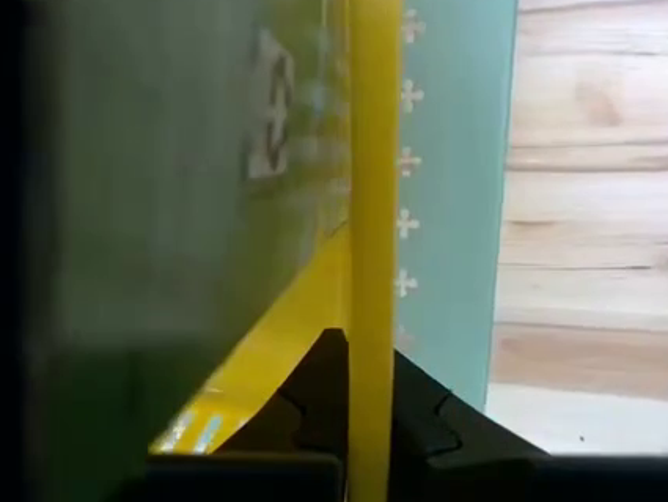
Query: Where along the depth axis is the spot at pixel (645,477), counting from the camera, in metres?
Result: roughly 0.035 m
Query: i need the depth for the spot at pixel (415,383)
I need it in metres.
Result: roughly 0.078 m
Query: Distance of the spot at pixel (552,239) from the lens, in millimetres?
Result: roughly 258 mm
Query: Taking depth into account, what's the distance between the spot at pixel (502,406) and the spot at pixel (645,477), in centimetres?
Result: roughly 26.5 cm
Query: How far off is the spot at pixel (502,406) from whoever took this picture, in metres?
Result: roughly 0.282 m
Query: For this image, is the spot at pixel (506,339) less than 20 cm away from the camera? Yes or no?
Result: no
